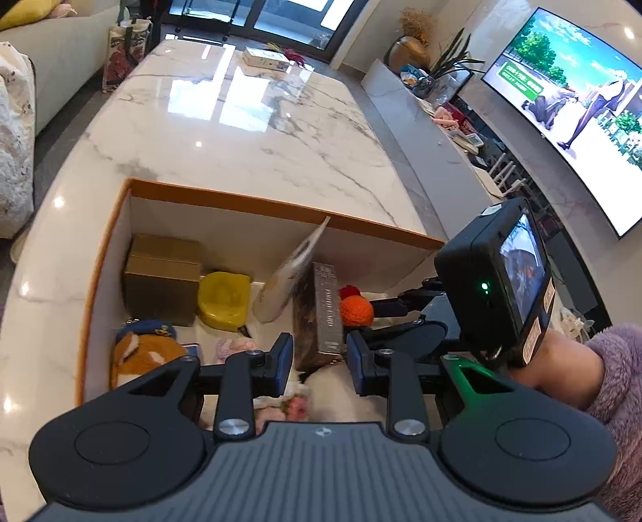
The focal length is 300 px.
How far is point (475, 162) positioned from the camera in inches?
51.41

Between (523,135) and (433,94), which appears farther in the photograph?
(433,94)

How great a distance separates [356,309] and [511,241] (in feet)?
0.55

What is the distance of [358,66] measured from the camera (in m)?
2.23

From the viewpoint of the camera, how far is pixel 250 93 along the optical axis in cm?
53.0

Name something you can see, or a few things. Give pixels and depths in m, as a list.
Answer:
- marble table [249, 133]: 0.447 m
- brown carton [162, 276]: 0.191 m
- yellow case [223, 301]: 0.252 m
- grey card box [327, 313]: 0.251 m

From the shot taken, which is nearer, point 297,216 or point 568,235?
point 297,216

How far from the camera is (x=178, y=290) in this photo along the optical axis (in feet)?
0.67

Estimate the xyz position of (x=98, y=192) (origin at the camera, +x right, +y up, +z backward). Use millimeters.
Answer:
(-258, 87, -266)

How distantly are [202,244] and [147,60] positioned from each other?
58.7cm

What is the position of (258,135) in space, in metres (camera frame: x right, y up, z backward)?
(-0.106, 0.219, -0.454)

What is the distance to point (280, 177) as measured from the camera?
0.42m

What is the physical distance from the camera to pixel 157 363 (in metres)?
0.16

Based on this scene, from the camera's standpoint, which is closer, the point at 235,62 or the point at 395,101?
the point at 235,62

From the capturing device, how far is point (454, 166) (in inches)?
52.61

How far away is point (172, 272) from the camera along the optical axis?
19.7cm

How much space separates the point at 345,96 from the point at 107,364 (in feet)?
2.73

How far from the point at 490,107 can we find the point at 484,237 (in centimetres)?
179.5
